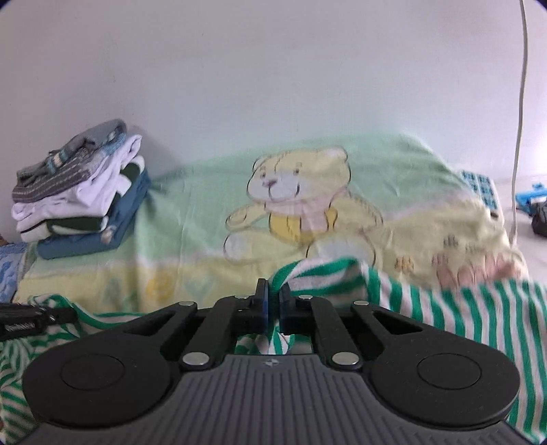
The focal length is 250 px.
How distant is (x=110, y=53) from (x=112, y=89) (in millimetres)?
70

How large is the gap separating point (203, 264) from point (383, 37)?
427 millimetres

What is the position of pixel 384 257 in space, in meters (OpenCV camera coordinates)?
(0.102, 0.031, 0.221)

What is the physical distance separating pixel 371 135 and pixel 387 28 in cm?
19.6

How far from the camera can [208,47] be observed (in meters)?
0.317

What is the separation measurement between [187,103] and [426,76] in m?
0.418

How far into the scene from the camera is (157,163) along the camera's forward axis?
1.449 feet

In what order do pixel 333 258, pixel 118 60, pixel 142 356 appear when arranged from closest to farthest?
pixel 142 356, pixel 333 258, pixel 118 60

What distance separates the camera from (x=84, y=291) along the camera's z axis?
26.6 cm

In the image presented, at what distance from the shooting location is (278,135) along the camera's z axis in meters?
0.421

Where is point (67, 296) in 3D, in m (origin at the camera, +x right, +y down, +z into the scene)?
(-0.292, 0.102, 0.261)

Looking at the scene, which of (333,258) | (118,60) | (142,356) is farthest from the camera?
(118,60)

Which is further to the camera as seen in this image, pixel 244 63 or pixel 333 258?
pixel 244 63

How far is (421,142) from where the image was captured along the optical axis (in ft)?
1.225

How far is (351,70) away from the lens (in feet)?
1.132

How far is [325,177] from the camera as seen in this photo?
341mm

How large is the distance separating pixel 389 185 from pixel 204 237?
240 mm

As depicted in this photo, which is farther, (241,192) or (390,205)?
(241,192)

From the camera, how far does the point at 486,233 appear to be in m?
0.202

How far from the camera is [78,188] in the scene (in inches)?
10.47

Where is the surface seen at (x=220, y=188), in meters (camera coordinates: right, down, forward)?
(-0.082, -0.055, 0.378)

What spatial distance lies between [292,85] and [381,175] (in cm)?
19.9

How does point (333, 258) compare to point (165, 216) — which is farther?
point (165, 216)
